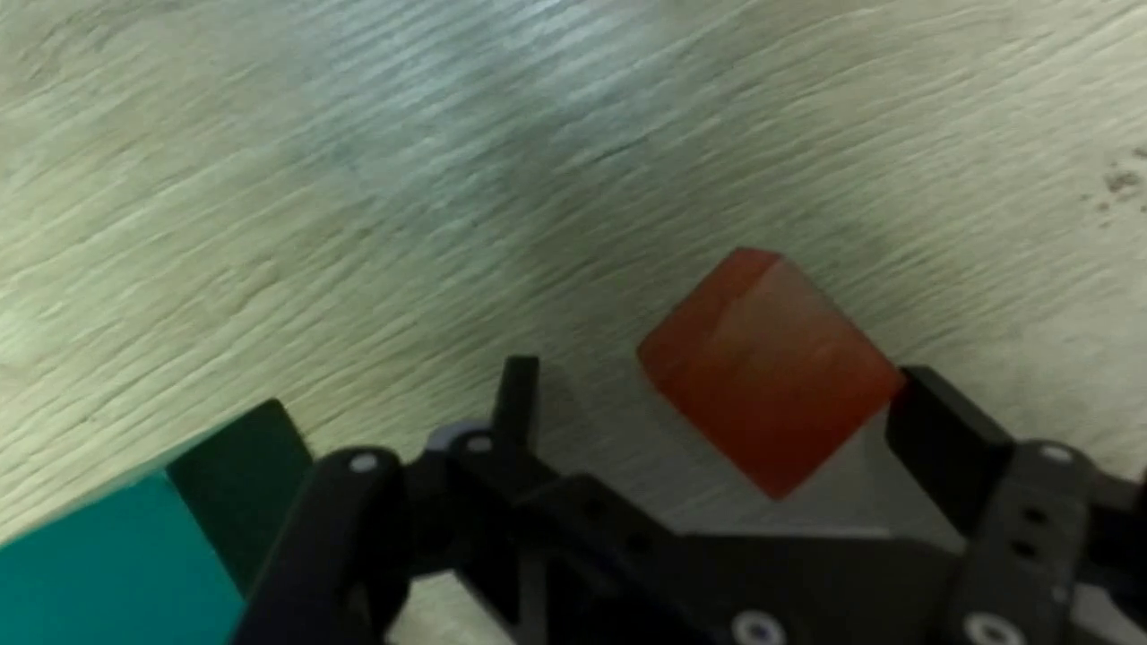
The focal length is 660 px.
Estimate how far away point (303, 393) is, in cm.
17.5
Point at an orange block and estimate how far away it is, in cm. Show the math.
Location: (763, 364)
Edges: (692, 293), (842, 443)
Apparent span = √((842 − 692)² + (443 − 293)²) = 212 px
True span ≈ 4.9 cm
Depth = focal length × true span / apparent span = 660 × 4.9 / 212 = 15.3 cm
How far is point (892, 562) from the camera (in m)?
0.091
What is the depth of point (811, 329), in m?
0.139
